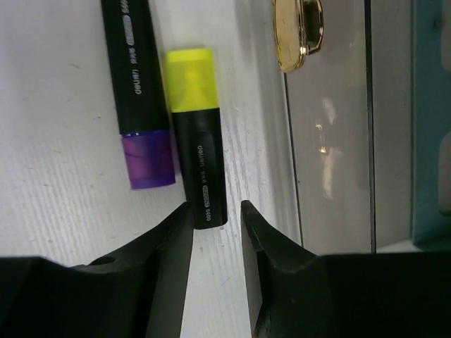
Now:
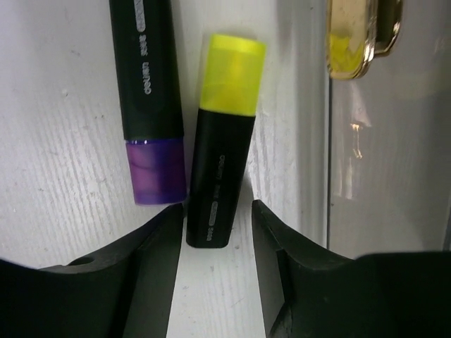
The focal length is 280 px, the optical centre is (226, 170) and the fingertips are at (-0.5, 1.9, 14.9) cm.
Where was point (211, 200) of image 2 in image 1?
[201, 184]
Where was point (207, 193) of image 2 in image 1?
[196, 179]
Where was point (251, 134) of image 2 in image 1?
[221, 125]
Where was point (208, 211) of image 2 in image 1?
[201, 194]
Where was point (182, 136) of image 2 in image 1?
[168, 128]
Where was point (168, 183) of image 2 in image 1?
[159, 169]
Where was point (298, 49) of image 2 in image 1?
[258, 56]
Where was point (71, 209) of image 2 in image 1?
[73, 202]
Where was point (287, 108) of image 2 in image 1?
[253, 103]
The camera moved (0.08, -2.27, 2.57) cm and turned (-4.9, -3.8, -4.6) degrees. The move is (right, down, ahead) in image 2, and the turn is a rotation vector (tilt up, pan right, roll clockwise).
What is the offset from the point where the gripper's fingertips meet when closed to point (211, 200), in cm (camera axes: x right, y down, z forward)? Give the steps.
Match in image 1: (201, 184)
Lens distortion: small
With the camera's turn undone = (201, 184) rotated by (4.9, 3.8, 4.6) degrees = (220, 159)
Disparity in y = 159 - 200 = -41 px
Pixels from centre = 159 - 170 = -11 px
Depth = (focal length · move down - pixels from centre · move ahead) / disparity = (280 · (-2.27) - (-11) · 2.57) / (-41) = (-635.6 - (-28.27)) / (-41) = -607.33 / (-41) = 14.8 cm
Right of the camera = (x - centre x) · depth / focal length = (211 - 226) · 14.8 / 280 = -0.8 cm
Down from the camera = (y - centre y) · depth / focal length = (200 - 170) · 14.8 / 280 = 1.6 cm
From the fingertips = (right, down, depth) - fingertips = (-0.8, 1.6, 14.8) - (-0.5, 1.9, 14.9) = (-0.3, -0.3, -0.1) cm
Is that point where the fingertips would close? yes
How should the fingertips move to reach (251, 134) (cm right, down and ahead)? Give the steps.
Match in image 1: (221, 125)
Lens distortion: small
With the camera's turn undone = (221, 125) rotated by (4.9, 3.8, 4.6) degrees = (244, 100)
Disparity in y = 100 - 134 = -34 px
Pixels from centre = 100 - 170 = -70 px
Depth = (focal length · move down - pixels from centre · move ahead) / disparity = (280 · (-2.27) - (-70) · 2.57) / (-34) = (-635.6 - (-179.9)) / (-34) = -455.7 / (-34) = 13.4 cm
Right of the camera = (x - centre x) · depth / focal length = (251 - 226) · 13.4 / 280 = 1.2 cm
Down from the camera = (y - centre y) · depth / focal length = (134 - 170) · 13.4 / 280 = -1.7 cm
From the fingertips = (right, down, depth) - fingertips = (1.2, -1.7, 13.4) - (-0.5, 1.9, 14.9) = (1.7, -3.6, -1.5) cm
Is that point where the fingertips would close? no
